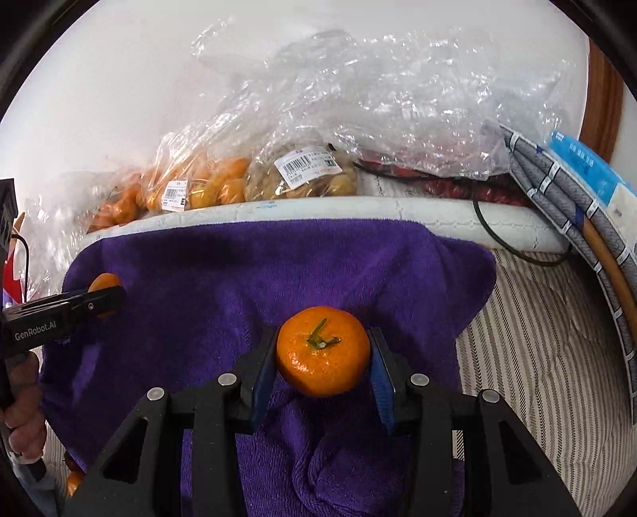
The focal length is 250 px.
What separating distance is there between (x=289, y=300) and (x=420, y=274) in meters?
0.080

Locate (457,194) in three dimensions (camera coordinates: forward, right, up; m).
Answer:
(0.176, 0.112, 0.064)

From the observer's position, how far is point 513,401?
98 mm

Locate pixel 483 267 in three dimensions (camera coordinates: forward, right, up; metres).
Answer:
(0.128, 0.099, 0.002)

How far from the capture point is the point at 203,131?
243 mm

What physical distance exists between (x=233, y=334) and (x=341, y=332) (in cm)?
8.0

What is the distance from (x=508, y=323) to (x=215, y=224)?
223 mm

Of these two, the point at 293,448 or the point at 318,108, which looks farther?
the point at 318,108

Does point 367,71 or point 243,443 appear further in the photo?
point 367,71

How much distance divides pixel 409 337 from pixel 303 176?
152 mm

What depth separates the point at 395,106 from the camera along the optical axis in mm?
196

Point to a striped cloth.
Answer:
(538,358)

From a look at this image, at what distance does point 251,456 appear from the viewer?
98 millimetres

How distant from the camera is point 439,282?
0.383ft

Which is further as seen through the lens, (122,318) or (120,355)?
(122,318)

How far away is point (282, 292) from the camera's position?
0.157 m

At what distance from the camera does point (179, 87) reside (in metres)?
0.218

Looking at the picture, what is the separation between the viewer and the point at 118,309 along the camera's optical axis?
0.554ft
